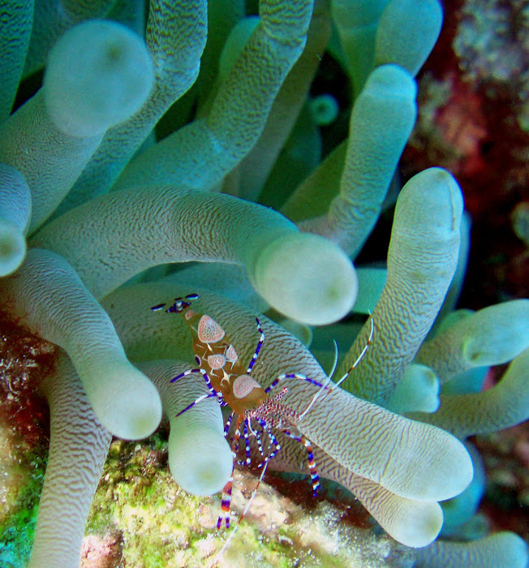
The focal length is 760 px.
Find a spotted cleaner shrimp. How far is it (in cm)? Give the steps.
Pixel: (245, 394)
Edges: (183, 297), (315, 495)
Apparent size = sqrt((315 - 183)^2 + (495 - 297)^2) = 238 px
Real size: about 2.7 cm
Depth = focal length * real size / apparent size = 760 * 2.7 / 238 = 8.6 cm
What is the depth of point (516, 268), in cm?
11.5
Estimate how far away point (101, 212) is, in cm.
7.5
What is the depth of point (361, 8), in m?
0.095
